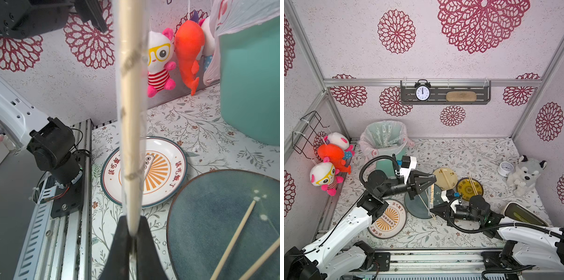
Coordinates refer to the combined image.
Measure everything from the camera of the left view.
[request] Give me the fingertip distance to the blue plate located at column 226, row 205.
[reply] 231 mm.
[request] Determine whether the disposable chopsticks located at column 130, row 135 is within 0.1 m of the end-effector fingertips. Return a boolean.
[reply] True
